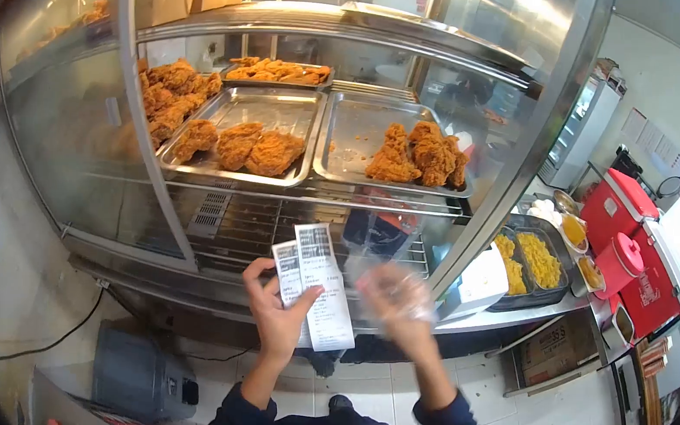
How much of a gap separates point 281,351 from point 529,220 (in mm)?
1071

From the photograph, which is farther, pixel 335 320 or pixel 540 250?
pixel 540 250

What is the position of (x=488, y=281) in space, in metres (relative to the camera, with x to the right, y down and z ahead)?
(0.358, 0.171, 0.563)

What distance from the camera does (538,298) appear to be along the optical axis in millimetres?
689

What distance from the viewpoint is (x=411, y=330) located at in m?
0.28

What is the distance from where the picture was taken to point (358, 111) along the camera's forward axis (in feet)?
1.89

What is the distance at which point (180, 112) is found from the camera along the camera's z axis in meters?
0.43

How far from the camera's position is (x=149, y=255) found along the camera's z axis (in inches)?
17.35

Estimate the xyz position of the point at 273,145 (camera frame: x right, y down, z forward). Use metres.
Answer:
(-0.102, -0.100, 0.387)

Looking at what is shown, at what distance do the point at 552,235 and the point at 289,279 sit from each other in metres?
1.07

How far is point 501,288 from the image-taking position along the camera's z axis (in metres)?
0.56

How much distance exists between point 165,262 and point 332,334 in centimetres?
36.4

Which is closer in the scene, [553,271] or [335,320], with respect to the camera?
[335,320]

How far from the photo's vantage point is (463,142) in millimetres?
787

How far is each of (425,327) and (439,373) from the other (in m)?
0.08

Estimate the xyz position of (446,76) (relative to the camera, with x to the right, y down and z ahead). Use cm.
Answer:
(77.4, -100.3, 168.0)

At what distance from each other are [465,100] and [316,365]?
4.854 feet

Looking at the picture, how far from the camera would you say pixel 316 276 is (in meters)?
0.35

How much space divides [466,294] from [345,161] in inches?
15.77

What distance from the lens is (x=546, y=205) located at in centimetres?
101.3
